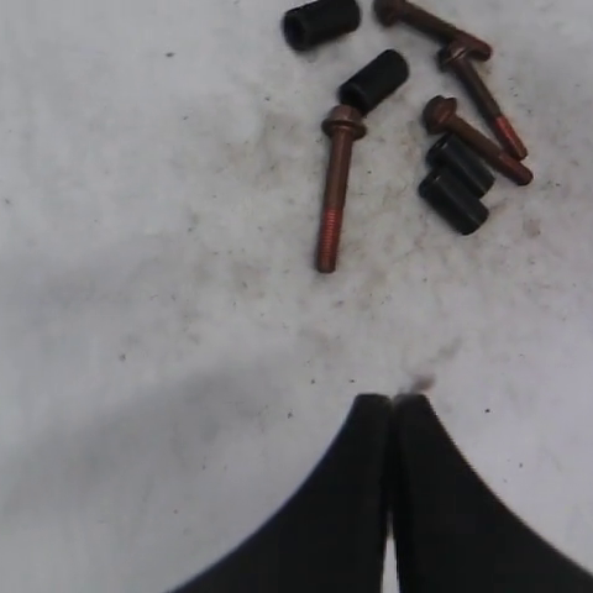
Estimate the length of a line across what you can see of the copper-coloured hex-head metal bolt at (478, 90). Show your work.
Physical span ≈ 7.3 cm
Opposite edges: (446, 47), (526, 154)
Span in pixels = √((526 − 446)² + (154 − 47)²) = 134 px
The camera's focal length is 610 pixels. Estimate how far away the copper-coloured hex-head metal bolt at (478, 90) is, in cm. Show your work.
Distance = focal length × physical span / span in pixels = 610 × 7.3 / 134 = 33.2 cm
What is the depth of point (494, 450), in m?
0.29
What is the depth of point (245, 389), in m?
0.24
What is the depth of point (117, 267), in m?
0.23
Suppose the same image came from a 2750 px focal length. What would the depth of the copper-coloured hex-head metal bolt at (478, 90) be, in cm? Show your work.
Distance = focal length × physical span / span in pixels = 2750 × 7.3 / 134 = 149.8 cm
